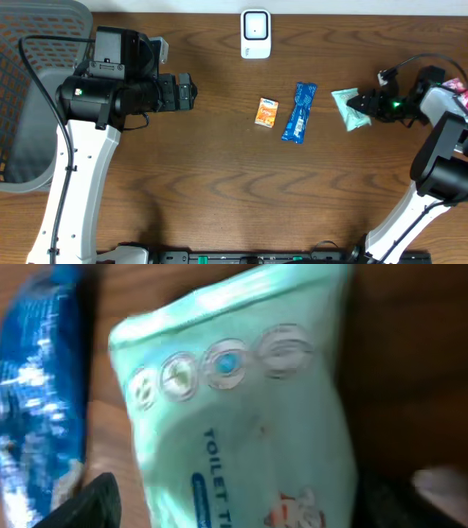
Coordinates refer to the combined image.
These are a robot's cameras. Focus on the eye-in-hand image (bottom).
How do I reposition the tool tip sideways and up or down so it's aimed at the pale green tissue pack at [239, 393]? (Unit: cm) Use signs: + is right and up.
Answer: 0, 3
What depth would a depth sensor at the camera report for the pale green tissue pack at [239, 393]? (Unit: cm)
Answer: 9
